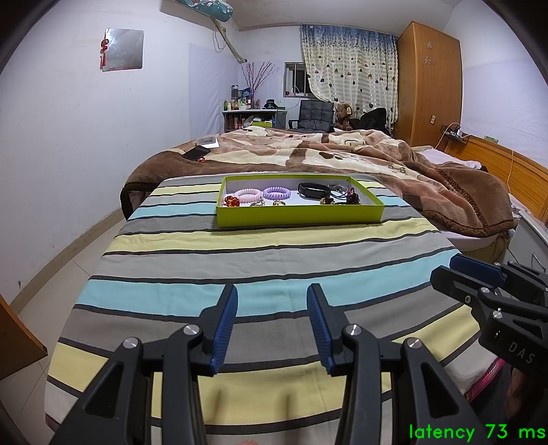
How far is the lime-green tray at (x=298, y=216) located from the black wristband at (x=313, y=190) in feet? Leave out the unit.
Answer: 0.4
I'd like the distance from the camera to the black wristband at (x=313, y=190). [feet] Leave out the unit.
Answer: 1.3
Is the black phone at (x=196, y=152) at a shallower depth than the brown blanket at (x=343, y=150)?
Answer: Yes.
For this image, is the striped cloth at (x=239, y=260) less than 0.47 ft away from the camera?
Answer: No.
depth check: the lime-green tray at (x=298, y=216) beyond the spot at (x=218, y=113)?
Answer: No.
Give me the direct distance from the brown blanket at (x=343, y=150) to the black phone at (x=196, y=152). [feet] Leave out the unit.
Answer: 2.7
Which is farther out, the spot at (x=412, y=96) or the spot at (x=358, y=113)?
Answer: spot at (x=358, y=113)
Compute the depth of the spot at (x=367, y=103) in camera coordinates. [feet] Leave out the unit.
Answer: 6.9
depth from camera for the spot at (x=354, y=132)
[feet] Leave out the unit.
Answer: 4.6
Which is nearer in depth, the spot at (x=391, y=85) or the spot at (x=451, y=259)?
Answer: spot at (x=451, y=259)
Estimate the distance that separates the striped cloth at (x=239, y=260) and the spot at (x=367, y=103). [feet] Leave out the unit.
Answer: 9.3
